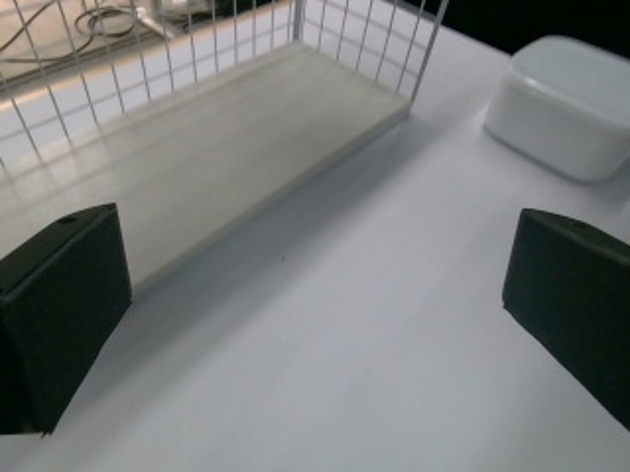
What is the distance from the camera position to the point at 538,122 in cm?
37.0

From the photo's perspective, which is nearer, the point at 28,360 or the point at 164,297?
the point at 28,360

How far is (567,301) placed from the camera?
8.3 centimetres

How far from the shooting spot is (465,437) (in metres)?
0.23

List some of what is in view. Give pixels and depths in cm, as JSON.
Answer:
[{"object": "white lidded tub", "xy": [583, 103], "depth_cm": 34.1}]

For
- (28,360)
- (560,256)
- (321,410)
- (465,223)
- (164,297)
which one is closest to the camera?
(28,360)

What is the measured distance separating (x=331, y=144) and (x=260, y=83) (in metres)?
0.10

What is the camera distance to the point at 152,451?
20.4 centimetres

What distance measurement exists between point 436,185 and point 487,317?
0.12 meters

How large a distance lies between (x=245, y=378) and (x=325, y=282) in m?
0.08

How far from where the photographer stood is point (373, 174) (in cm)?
35.8

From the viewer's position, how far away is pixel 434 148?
39.0 centimetres

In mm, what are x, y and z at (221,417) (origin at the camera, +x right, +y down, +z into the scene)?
(-49, 95, 219)

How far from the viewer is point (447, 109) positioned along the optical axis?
1.422 feet

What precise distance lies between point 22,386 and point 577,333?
0.09m

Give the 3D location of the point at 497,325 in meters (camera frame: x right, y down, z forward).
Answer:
(0.116, 0.057, 0.280)

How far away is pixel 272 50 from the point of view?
0.44m

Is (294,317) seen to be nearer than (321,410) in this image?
No
